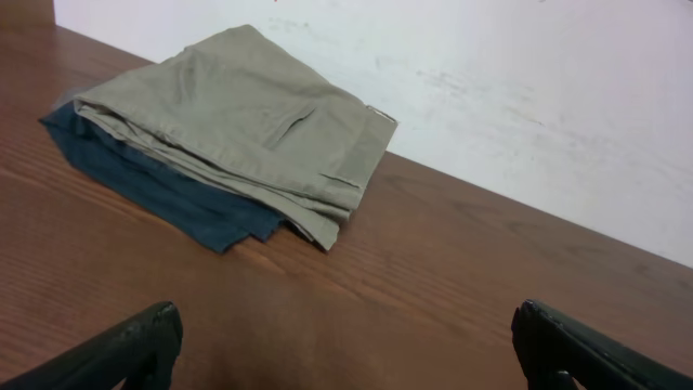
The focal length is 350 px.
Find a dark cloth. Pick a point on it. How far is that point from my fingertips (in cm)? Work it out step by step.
Where the fingertips would meet: at (345, 320), depth ≈ 9.5 cm
Dark cloth: at (218, 217), depth ≈ 31.6 cm
Forward = object depth - fingertip depth = 31.6 - 9.5 = 22.1 cm
Right of the fingertips ≈ -11.7 cm
Down from the fingertips ≈ -1.5 cm
Straight-line distance = √(forward² + right² + down²) = √(22.1² + (-11.7)² + (-1.5)²) = 25.1 cm
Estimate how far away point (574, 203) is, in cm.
60.6
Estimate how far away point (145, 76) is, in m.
0.350
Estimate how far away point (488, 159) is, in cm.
58.4
